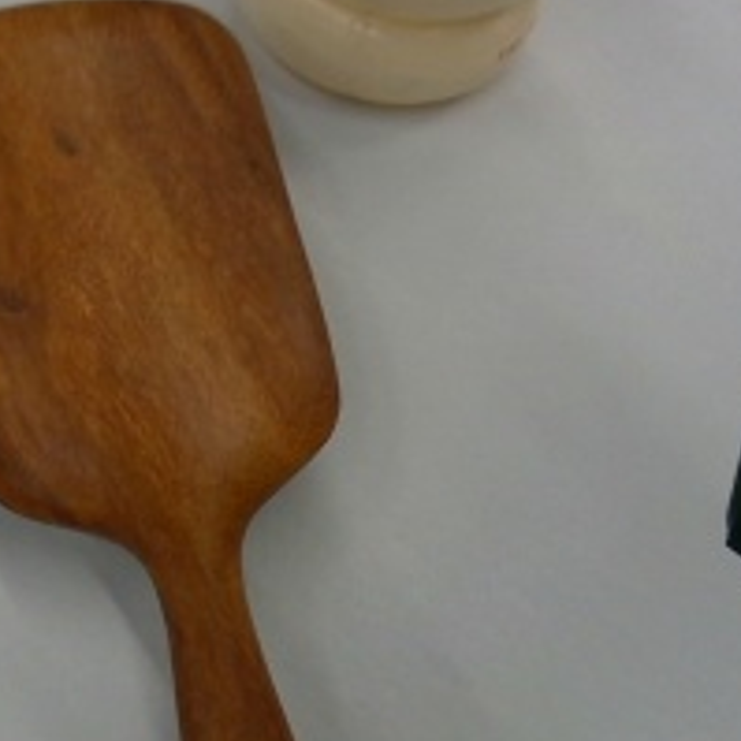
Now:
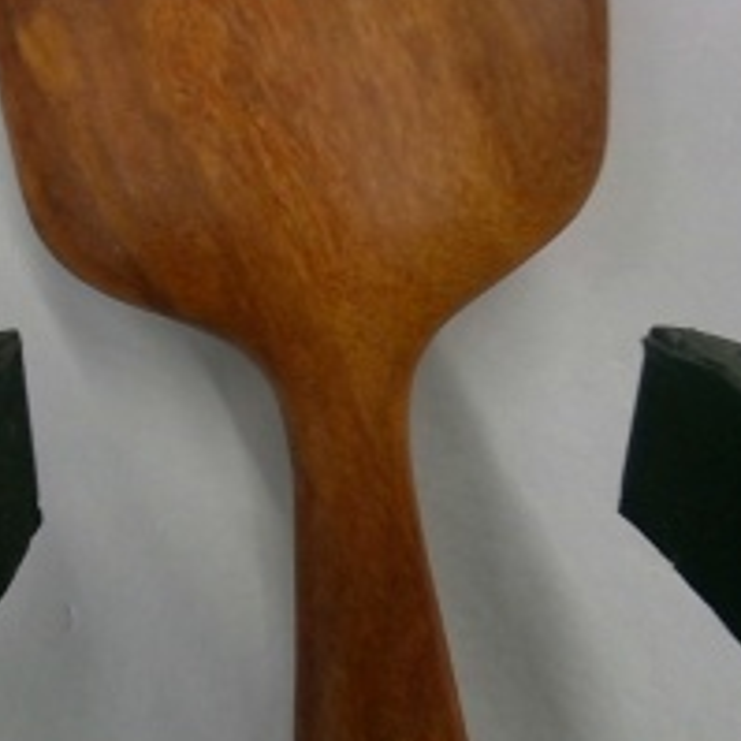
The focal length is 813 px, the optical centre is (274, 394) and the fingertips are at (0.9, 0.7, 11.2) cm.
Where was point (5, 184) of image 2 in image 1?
out of view
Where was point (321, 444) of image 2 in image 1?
[182, 599]
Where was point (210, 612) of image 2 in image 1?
out of view
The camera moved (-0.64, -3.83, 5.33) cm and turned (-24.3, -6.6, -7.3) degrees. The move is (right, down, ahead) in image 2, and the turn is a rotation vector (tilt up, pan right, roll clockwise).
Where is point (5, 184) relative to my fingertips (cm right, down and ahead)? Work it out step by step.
In image 1: out of view, so can't triangulate
Depth by eye ≈ 13.8 cm
Right of the camera = (x − centre x) × depth ÷ focal length = (5 − 274) × 13.8 ÷ 813 = -4.6 cm
Down from the camera = (y − centre y) × depth ÷ focal length = (184 − 394) × 13.8 ÷ 813 = -3.6 cm
Offset = (right, down, depth) − fingertips = (-4.6, -3.6, 13.8) − (0.9, 0.7, 11.2) = (-5.5, -4.3, 2.6) cm
Would closing now pinch that exact spot? no
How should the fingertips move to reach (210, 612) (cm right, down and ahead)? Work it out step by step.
In image 1: out of view, so can't triangulate
Depth by eye ≈ 13.9 cm
Right of the camera = (x − centre x) × depth ÷ focal length = (210 − 274) × 13.9 ÷ 813 = -1.1 cm
Down from the camera = (y − centre y) × depth ÷ focal length = (612 − 394) × 13.9 ÷ 813 = 3.7 cm
Offset = (right, down, depth) − fingertips = (-1.1, 3.7, 13.9) − (0.9, 0.7, 11.2) = (-2.0, 3.0, 2.7) cm
Would closing now pinch that exact spot? no
